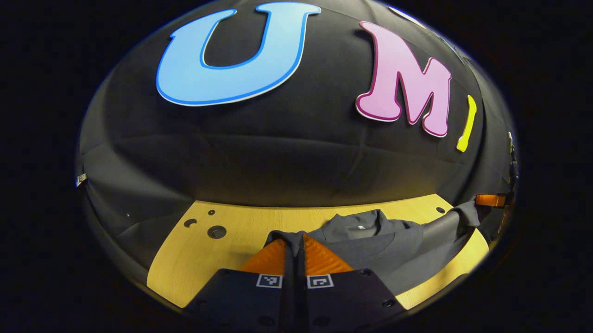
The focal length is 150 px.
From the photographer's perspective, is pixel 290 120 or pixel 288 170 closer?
pixel 290 120

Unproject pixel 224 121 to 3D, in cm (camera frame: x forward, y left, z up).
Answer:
(23.7, 13.1, 9.9)

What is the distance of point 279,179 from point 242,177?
0.088 meters

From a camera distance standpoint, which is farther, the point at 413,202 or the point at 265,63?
the point at 413,202

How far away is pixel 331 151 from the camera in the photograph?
29.9cm

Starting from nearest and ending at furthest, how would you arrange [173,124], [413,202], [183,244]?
1. [173,124]
2. [183,244]
3. [413,202]

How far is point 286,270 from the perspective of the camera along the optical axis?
7.7 cm

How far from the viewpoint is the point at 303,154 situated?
0.301 metres

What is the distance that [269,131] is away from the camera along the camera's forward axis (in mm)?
261

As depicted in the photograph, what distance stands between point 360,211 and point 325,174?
0.226 meters

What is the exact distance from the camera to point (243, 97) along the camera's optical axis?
209 millimetres

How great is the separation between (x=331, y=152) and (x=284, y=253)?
246mm

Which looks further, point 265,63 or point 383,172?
point 383,172

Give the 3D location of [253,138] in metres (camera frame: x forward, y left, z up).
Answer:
(0.268, 0.081, 0.066)

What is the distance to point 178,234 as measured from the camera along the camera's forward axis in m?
0.271

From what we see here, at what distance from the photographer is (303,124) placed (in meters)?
0.257

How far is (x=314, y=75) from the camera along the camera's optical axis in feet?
0.667

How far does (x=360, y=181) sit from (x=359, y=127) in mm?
171

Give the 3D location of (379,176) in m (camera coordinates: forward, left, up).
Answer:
(0.360, -0.230, -0.023)

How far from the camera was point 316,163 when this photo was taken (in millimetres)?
318

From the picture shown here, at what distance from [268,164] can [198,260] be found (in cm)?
31.2

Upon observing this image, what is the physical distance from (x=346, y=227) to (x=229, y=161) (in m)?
0.348

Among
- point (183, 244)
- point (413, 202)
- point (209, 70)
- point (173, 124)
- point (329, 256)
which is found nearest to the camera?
point (329, 256)
